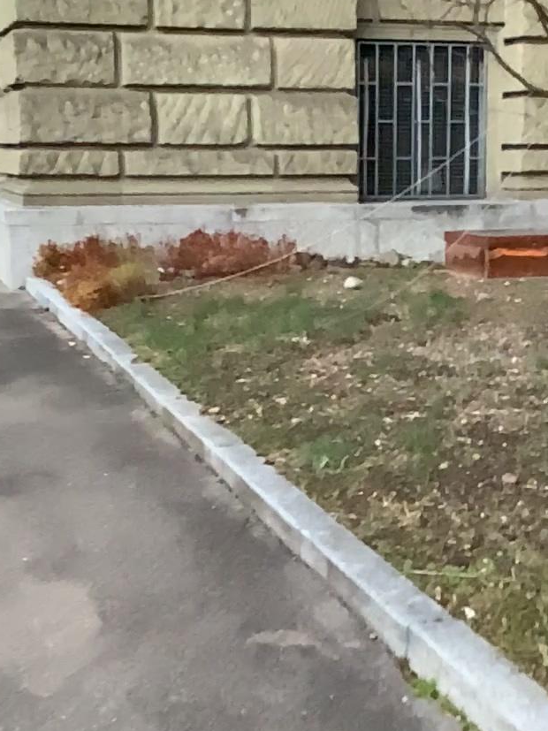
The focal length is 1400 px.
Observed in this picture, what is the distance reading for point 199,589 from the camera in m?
4.43

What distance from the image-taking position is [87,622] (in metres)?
4.18

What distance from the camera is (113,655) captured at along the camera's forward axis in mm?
3917

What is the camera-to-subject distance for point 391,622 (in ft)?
12.7
